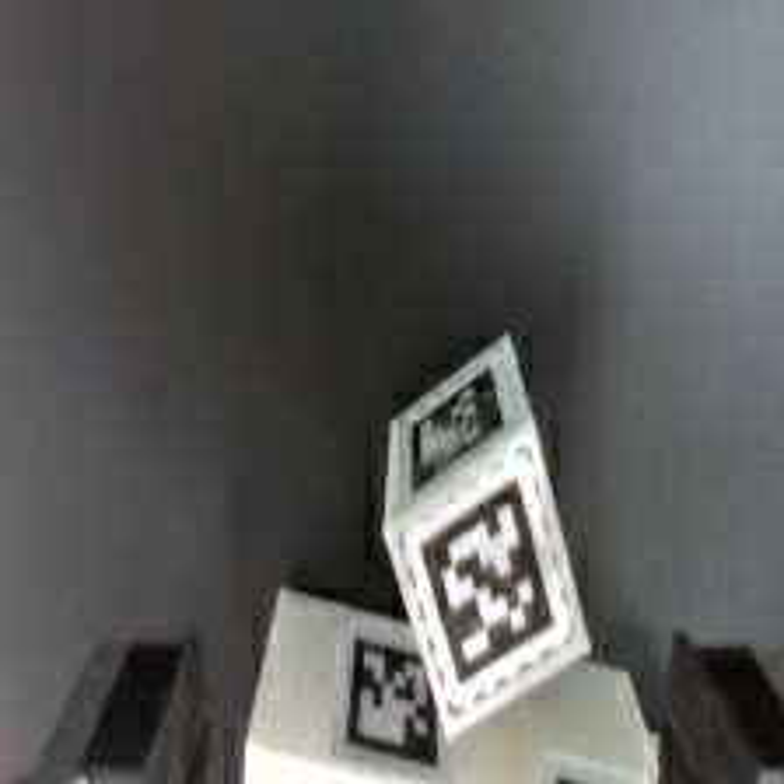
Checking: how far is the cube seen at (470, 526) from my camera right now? 104 mm
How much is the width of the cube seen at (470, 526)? 31 mm
